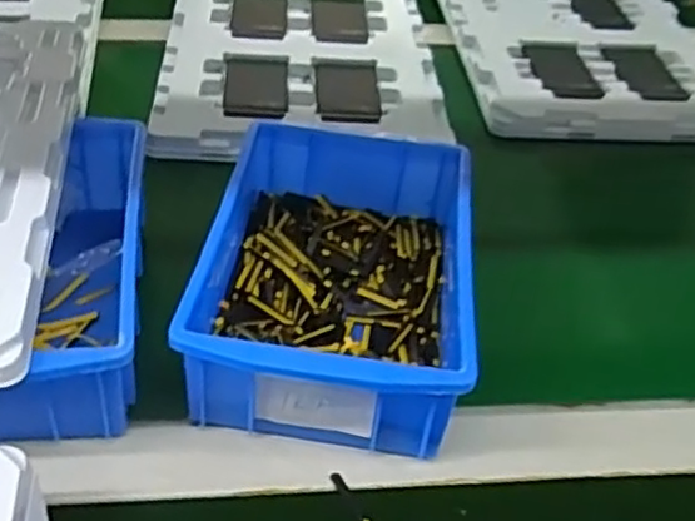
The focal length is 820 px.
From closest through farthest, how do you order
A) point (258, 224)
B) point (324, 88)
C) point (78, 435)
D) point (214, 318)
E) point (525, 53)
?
point (78, 435)
point (214, 318)
point (258, 224)
point (324, 88)
point (525, 53)

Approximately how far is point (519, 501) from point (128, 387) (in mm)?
191

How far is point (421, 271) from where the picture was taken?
480 millimetres

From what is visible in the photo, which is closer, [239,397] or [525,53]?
[239,397]

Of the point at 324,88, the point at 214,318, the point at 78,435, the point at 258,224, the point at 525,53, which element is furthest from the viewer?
the point at 525,53

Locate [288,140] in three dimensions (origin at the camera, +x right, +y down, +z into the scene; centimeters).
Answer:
(-3.7, -7.4, 50.7)

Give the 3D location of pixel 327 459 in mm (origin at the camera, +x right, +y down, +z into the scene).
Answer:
(-10, 93, 387)

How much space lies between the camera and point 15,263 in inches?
14.00

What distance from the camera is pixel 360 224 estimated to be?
503 millimetres

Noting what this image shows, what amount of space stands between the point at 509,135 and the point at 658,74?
174mm

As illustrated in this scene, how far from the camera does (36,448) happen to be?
36.6cm

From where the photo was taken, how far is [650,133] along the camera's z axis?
65.9 cm

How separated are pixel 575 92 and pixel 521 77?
0.045 meters

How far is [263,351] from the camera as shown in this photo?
352 mm

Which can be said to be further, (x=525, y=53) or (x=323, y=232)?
(x=525, y=53)

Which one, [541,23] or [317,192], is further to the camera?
[541,23]

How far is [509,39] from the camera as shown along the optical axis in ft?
2.425

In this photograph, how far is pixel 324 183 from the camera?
0.524 meters

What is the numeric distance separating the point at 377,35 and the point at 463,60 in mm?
78

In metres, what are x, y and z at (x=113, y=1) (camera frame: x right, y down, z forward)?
(-0.219, -0.242, 0.753)

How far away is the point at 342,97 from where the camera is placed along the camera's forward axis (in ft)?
2.095

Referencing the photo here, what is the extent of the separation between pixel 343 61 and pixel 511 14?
0.200 m

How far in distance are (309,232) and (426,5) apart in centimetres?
42.1
